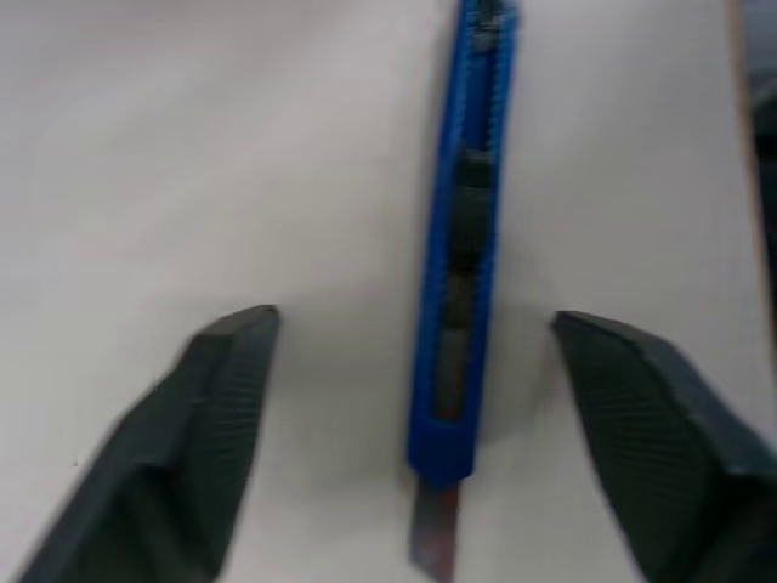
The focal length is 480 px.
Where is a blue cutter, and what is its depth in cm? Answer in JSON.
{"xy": [449, 363], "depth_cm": 9.7}
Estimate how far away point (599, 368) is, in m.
0.08
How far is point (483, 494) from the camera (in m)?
0.10
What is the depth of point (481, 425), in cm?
10.0
